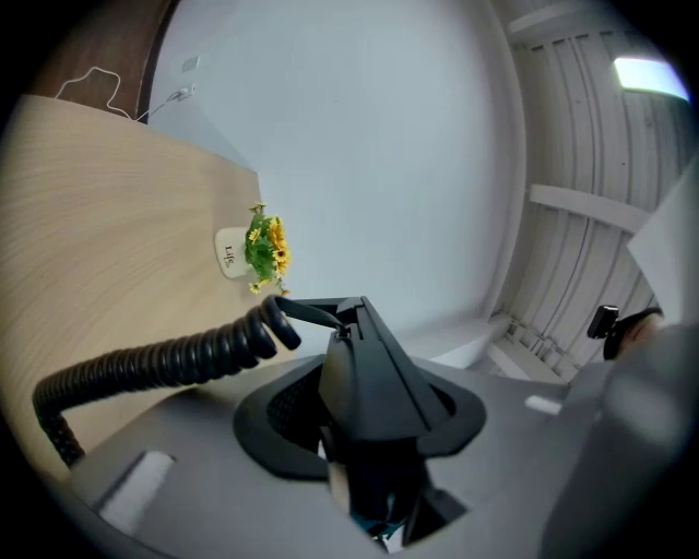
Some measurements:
As far as I can tell, the surface at [213, 249] is 29.1 cm from the camera.
The direct distance between the surface at [296, 181] and the surface at [413, 300] works out to 99.5 cm.
Measured from the camera, the closer of the surface at [289, 276] and the surface at [322, 185] is the surface at [322, 185].
The camera is separated from the surface at [413, 300] by 109.7 cm.
Of the surface at [321, 245] and the surface at [296, 181], the one nearer the lens is the surface at [296, 181].
The range from the camera to the surface at [413, 180] is 75.9 cm.
